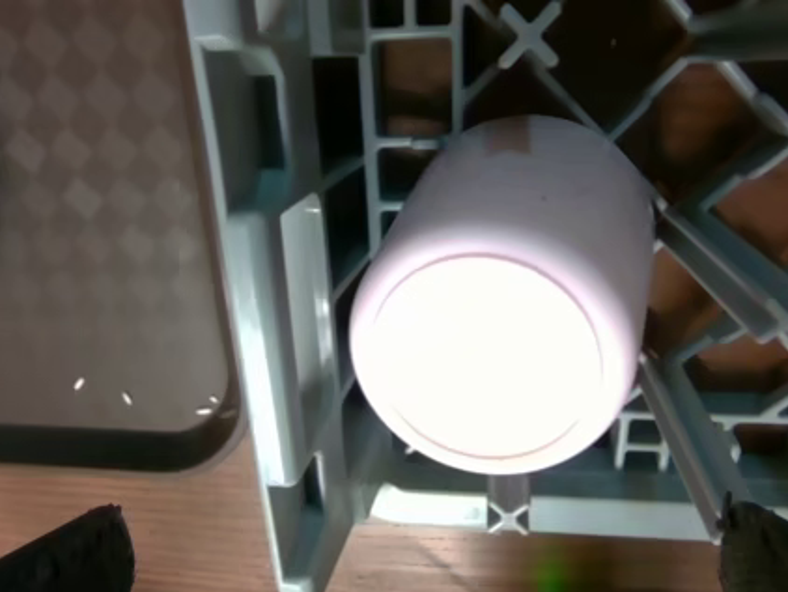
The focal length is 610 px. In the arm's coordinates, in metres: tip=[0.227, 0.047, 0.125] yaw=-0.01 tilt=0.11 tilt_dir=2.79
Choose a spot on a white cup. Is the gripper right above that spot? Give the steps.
White cup: pixel (499, 310)
Spot straight below the gripper: (431, 433)
Gap right in the image ≈ 0.013 m
Gap up in the image ≈ 0.029 m
Image right, in the arm's axes = (cos(yaw), sin(yaw)) = (cos(-0.01), sin(-0.01)) = (1.000, -0.010)
Image up, in the arm's axes = (-sin(yaw), cos(yaw)) = (0.010, 1.000)
Move = gap right * image right + gap up * image up = 0.013 * (1.000, -0.010) + 0.029 * (0.010, 1.000) = (0.013, 0.029) m
Target = tip + move = (0.227, 0.047) + (0.013, 0.029) = (0.240, 0.076) m
Distance to move = sqrt(0.013^2 + 0.029^2) = 0.032 m
Lined up (within 0.02 m)? 0.032 >= 0.02, so no
